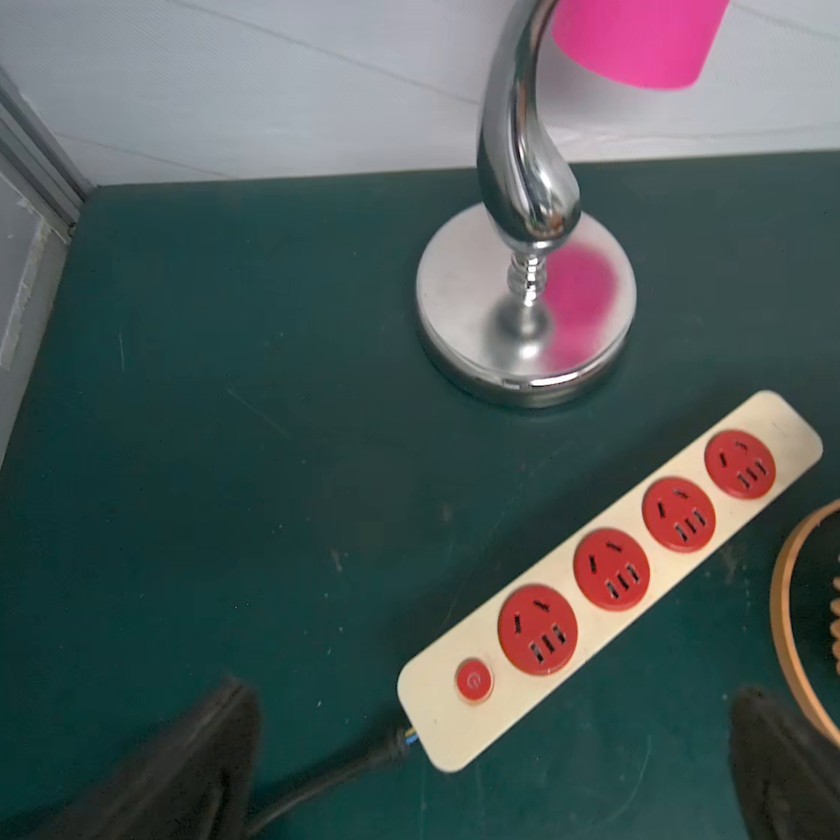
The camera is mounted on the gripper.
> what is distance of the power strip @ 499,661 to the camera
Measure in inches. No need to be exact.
9 in, roughly.
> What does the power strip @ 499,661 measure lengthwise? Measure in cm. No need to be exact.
24 cm end to end.
